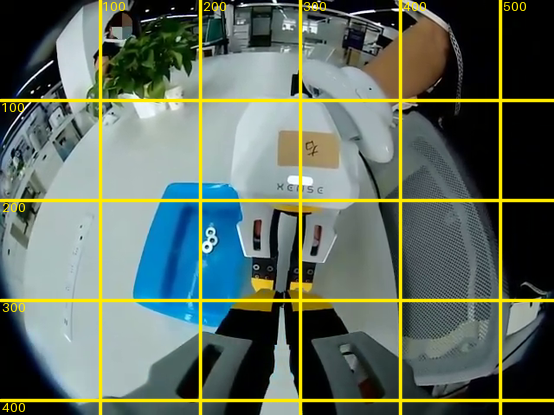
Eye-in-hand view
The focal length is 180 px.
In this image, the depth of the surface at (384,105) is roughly 2.4 in.
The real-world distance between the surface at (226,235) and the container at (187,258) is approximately 2.5 in.
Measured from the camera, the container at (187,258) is 8.5 in away.
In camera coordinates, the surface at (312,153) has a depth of 2.8 in.
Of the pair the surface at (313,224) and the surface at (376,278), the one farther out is the surface at (376,278).
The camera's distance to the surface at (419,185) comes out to 10.1 in.
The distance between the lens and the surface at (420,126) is 9.2 in.
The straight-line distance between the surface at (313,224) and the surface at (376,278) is 6.1 in.
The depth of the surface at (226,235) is 9.4 in.
